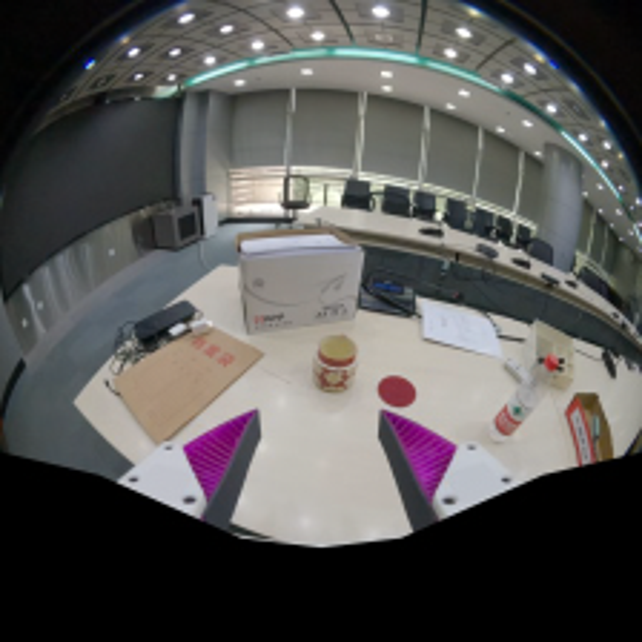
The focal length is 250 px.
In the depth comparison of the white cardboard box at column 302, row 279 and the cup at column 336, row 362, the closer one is the cup.
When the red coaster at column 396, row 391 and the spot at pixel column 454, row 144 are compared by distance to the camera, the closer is the red coaster at column 396, row 391.
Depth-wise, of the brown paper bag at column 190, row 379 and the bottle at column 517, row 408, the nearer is the bottle.
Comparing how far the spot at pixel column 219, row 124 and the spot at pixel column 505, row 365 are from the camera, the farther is the spot at pixel column 219, row 124.
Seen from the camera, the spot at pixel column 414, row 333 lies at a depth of 28 inches.
